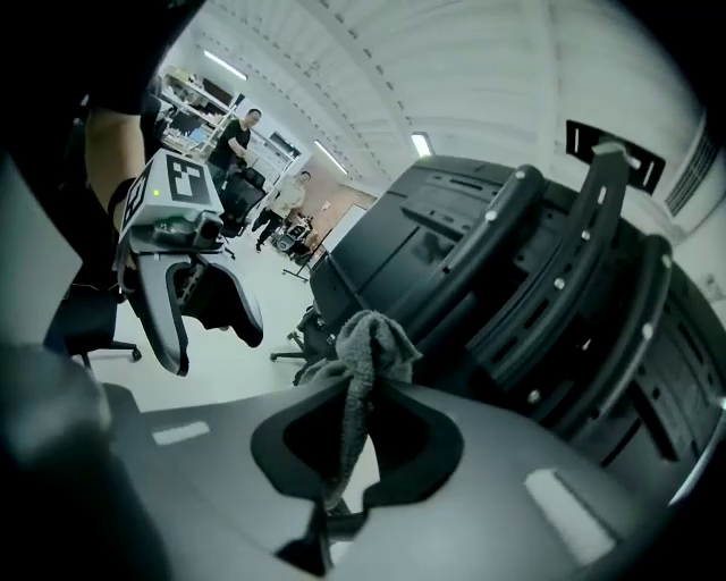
Kindly provide the distance between the point at <474, 260> and the point at <505, 200>. Use cm. Digits only. Answer: 10.1
Tell which is farther away: the point at <390, 393> or the point at <465, 355>. Answer: point at <465, 355>
Who's farther from the camera here, the point at <474, 260> or the point at <383, 154>? Answer: point at <383, 154>
Would the point at <505, 200> be more than 8 cm from the camera in this shot? True or false? Answer: true
Taking 5 cm as the threshold, is the point at <372, 410> beyond it from the camera? True or false? Answer: true
